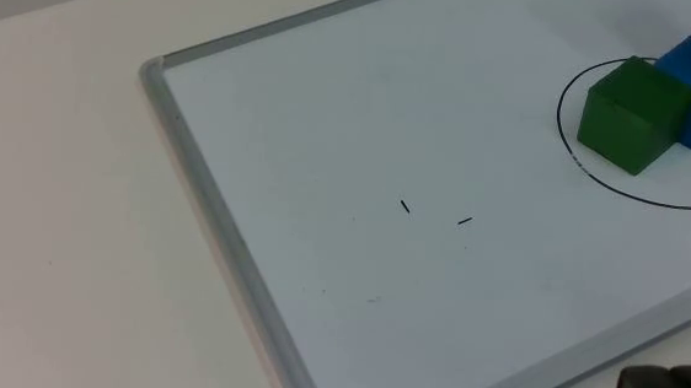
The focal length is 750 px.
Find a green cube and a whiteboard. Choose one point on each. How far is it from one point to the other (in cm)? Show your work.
Green cube: pixel (638, 106), depth ≈ 48.7 cm
Whiteboard: pixel (346, 133), depth ≈ 55.6 cm
Difference in the image plane ≈ 19.0 cm
Depth difference = 55.6 - 48.7 = 6.9 cm
Total distance = √(difference in the image plane² + depth difference²) = √(19.0² + 6.9²) = 20.2 cm
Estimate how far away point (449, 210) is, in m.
0.502
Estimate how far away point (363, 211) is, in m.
0.505
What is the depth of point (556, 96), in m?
0.572
